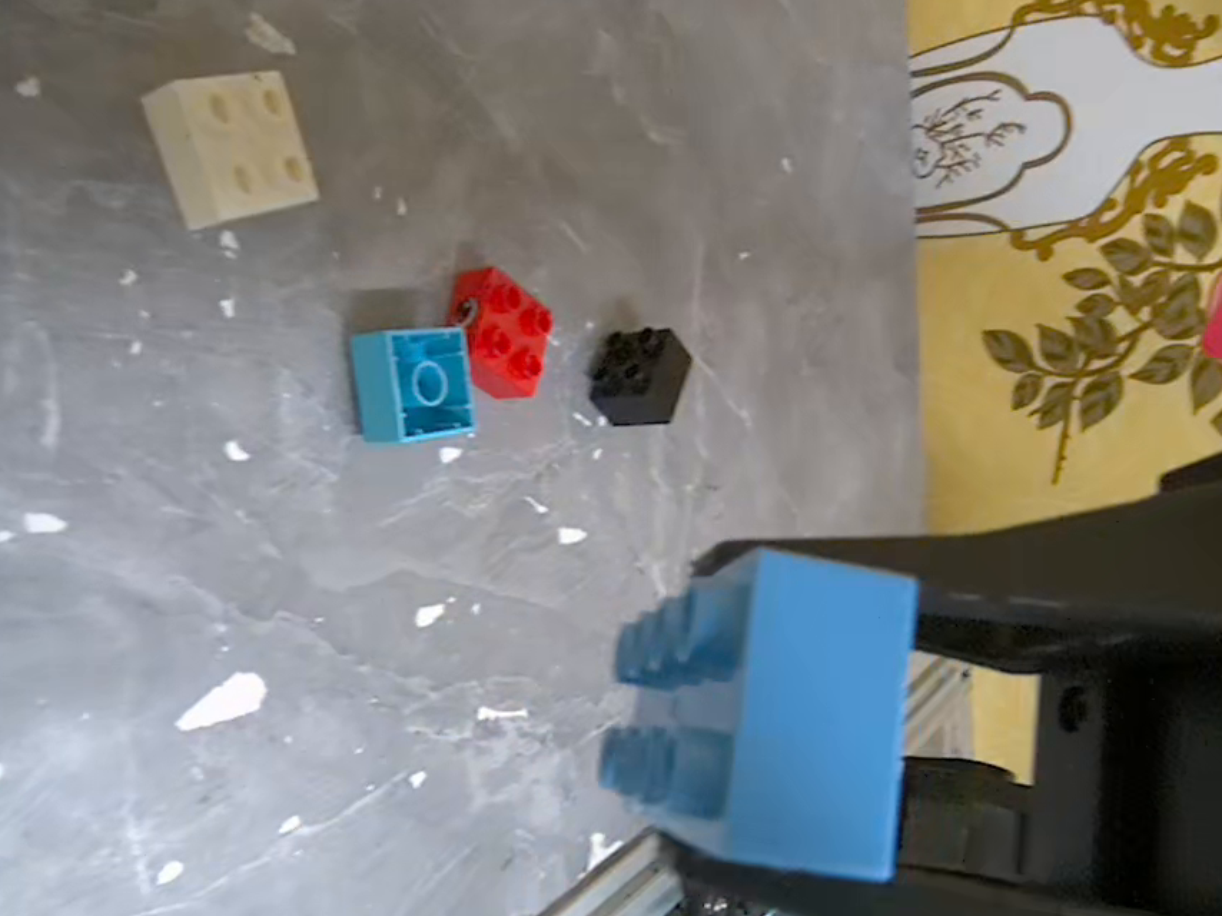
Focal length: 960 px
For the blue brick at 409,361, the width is 3.8 centimeters.
